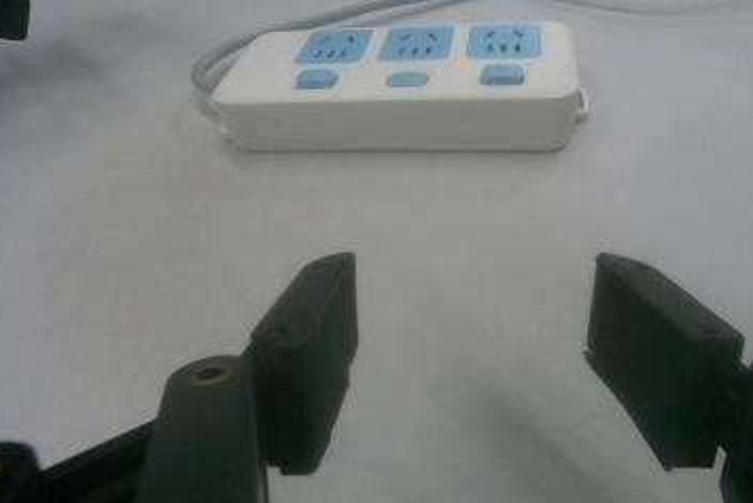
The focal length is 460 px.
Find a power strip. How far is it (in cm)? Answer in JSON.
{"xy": [440, 88], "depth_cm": 19.9}
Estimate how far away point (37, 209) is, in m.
0.215
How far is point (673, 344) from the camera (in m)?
0.072
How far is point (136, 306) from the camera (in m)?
0.173
